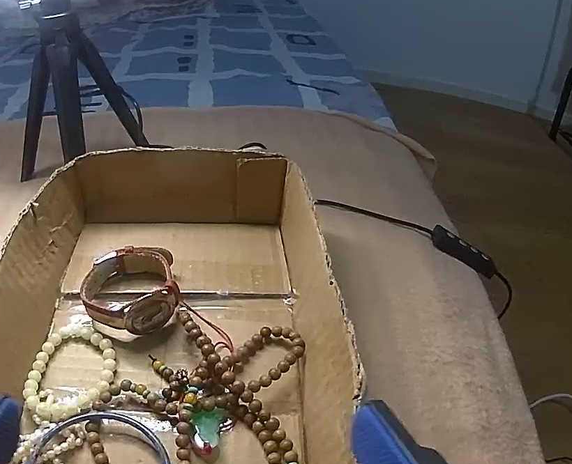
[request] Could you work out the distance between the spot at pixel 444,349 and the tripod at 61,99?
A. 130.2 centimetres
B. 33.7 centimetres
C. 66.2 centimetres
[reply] B
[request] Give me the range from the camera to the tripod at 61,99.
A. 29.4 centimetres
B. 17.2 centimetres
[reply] A
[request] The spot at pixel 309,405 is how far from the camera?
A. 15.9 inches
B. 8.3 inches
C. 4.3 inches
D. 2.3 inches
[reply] B
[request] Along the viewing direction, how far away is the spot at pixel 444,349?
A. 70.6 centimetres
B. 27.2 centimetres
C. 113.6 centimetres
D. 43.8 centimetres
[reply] B
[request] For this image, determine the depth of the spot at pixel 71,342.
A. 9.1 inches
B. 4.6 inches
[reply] A
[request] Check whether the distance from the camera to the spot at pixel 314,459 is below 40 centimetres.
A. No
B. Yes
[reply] B
